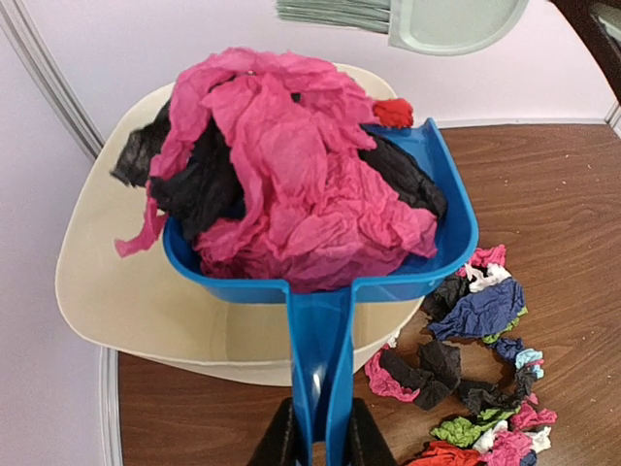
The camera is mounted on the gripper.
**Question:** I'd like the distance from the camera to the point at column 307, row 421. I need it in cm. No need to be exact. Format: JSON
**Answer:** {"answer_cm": 7}

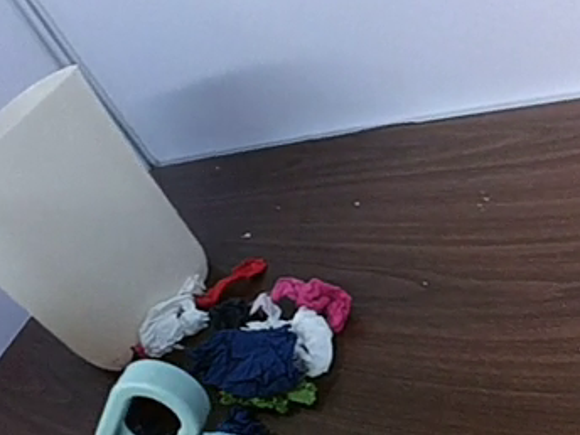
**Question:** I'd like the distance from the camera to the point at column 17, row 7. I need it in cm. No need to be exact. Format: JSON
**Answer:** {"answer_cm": 85}

